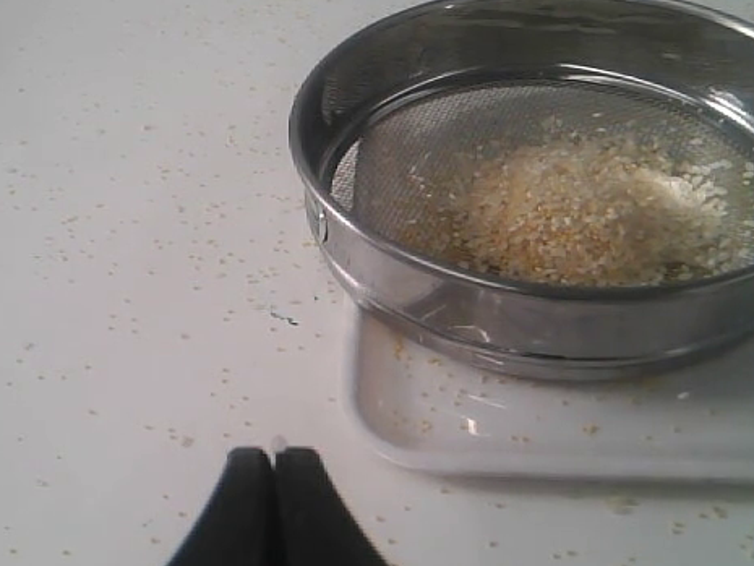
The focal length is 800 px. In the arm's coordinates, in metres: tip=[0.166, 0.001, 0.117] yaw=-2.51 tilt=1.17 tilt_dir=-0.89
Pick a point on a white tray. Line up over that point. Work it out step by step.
White tray: pixel (704, 422)
Going straight down, the gripper lands: below the picture
Error right in the picture ≈ 0.130 m
Error up in the picture ≈ 0.097 m
Picture right, in the arm's axes = (cos(yaw), sin(yaw)) = (cos(-2.51), sin(-2.51)) = (-0.807, -0.590)
Picture up, in the arm's axes = (-sin(yaw), cos(yaw)) = (0.590, -0.807)
Move = error right × picture right + error up × picture up = 0.130 × (-0.807, -0.590) + 0.097 × (0.590, -0.807) = (-0.048, -0.155) m
Goal = tip + move = (0.166, 0.001) + (-0.048, -0.155) = (0.118, -0.154) m
Distance to move = √((-0.048)² + (-0.155)²) = 0.162 m
Lined up already (within 0.02 m)? 0.162 ≥ 0.02, so no
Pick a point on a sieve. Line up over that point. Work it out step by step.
Sieve: pixel (459, 85)
Going straight down, the gripper lands: below the picture
Error right in the picture ≈ 0.085 m
Error up in the picture ≈ 0.291 m
Picture right, in the arm's axes = (cos(yaw), sin(yaw)) = (cos(-2.51), sin(-2.51)) = (-0.807, -0.590)
Picture up, in the arm's axes = (-sin(yaw), cos(yaw)) = (0.590, -0.807)
Move = error right × picture right + error up × picture up = 0.085 × (-0.807, -0.590) + 0.291 × (0.590, -0.807) = (0.103, -0.285) m
Goal = tip + move = (0.166, 0.001) + (0.103, -0.285) = (0.269, -0.284) m
Distance to move = √(0.103² + (-0.285)²) = 0.303 m
Lined up already (within 0.02 m)? 0.303 ≥ 0.02, so no
